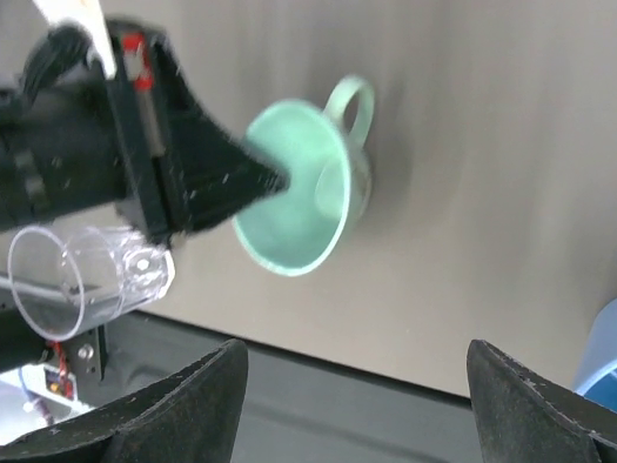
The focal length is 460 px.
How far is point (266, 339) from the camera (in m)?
0.369
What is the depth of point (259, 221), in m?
0.285
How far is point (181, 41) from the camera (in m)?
0.342
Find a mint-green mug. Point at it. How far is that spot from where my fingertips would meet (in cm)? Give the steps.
Where the fingertips would meet: at (356, 348), depth: about 14.9 cm
Mint-green mug: at (290, 229), depth: about 29.4 cm
Forward = object depth - fingertip depth = 29.4 - 14.9 = 14.5 cm
Right of the fingertips: about -4.5 cm
Down from the fingertips: about -5.6 cm
Total distance = sqrt(forward^2 + right^2 + down^2) = sqrt(14.5^2 + (-4.5)^2 + (-5.6)^2) = 16.2 cm
